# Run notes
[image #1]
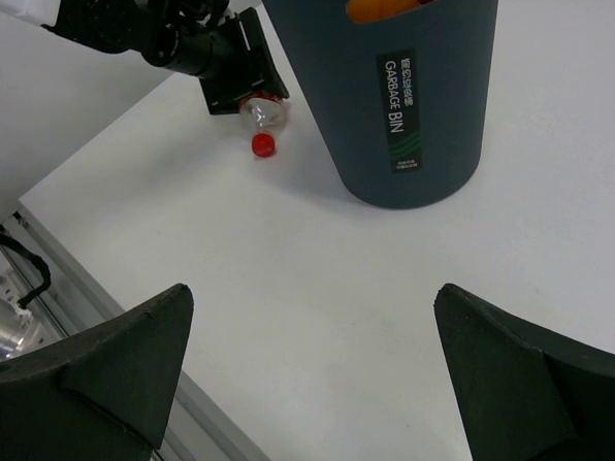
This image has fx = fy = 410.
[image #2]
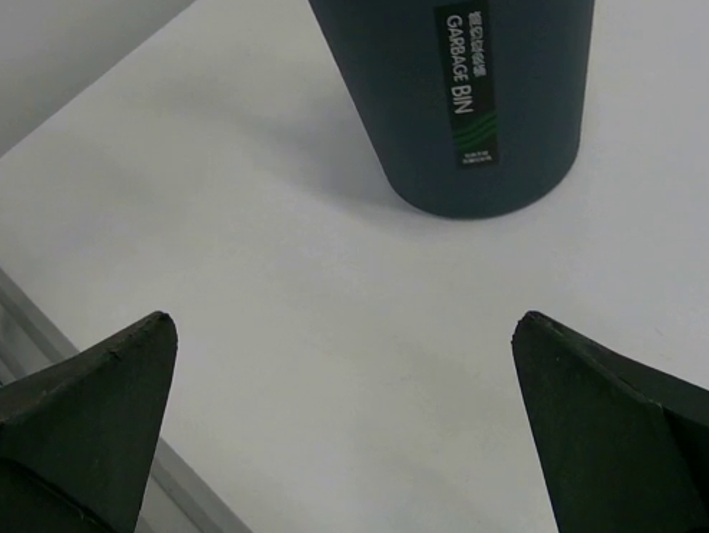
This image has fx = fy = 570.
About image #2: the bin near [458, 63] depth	0.29 m
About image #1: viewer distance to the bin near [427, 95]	0.29 m
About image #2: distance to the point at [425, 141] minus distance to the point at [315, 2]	0.05 m
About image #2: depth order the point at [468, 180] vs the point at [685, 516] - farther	The point at [468, 180]
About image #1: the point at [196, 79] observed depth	0.69 m
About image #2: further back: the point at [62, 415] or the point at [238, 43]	The point at [238, 43]
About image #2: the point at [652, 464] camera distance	0.08 m
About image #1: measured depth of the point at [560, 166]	0.38 m
